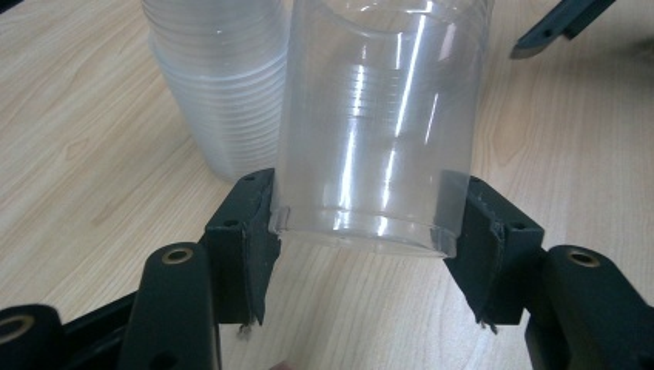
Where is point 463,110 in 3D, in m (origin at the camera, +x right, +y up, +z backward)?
(0.034, 0.019, -0.084)

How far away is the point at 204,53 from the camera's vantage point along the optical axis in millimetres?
140

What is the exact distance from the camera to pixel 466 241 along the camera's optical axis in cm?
8.8

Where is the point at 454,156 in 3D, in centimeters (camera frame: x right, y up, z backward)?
(3.2, 0.7, -8.3)

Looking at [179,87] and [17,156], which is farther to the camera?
[17,156]

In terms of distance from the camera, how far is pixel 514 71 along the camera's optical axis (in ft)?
0.94

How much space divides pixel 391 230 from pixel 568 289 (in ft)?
0.11

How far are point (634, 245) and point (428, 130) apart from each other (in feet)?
0.70

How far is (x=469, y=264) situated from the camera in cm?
8.6

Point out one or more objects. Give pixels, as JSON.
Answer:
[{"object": "single clear plastic cup", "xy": [381, 130]}]

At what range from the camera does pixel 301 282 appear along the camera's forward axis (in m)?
0.19

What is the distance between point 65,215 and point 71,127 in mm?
79

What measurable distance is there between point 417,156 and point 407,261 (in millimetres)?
133

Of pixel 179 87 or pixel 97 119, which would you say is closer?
pixel 179 87

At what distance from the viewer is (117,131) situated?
0.25 metres

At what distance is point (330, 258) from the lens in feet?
0.65

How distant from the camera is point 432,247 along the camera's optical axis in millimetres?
81

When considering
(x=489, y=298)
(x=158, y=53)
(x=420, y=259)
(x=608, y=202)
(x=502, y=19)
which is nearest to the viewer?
(x=489, y=298)
